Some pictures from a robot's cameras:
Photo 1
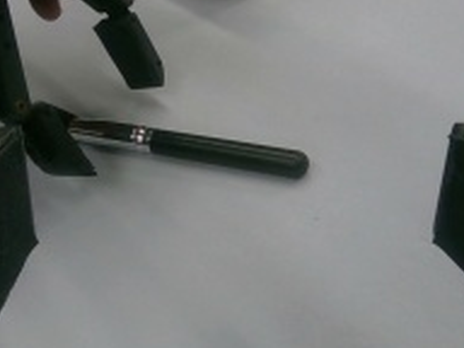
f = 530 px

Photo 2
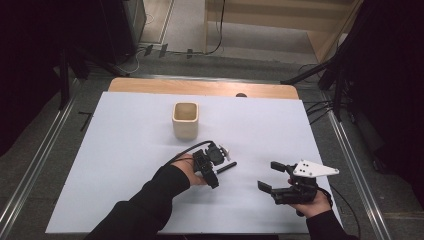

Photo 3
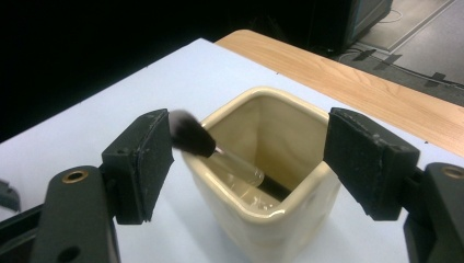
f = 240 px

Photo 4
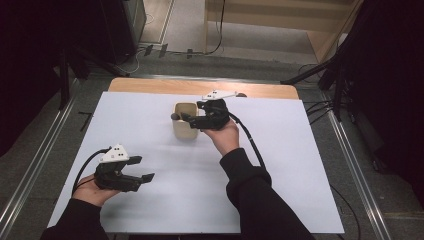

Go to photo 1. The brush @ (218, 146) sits 240 mm from the camera.
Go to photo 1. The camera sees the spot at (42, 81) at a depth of 313 mm.
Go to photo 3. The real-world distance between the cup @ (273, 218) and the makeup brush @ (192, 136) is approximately 60 mm.
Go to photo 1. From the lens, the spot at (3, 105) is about 196 mm away.
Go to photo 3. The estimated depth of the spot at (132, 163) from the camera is 70 mm.
